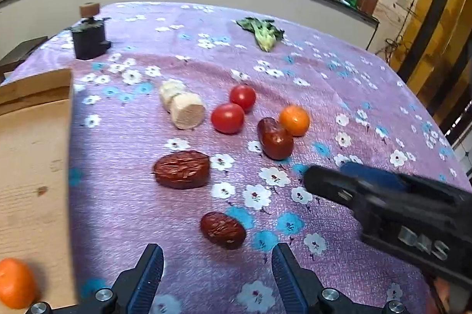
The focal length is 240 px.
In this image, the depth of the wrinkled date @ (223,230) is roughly 15.3 cm.
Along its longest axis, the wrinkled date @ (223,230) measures 3.2 cm.
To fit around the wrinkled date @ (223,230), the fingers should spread 2.1 cm.
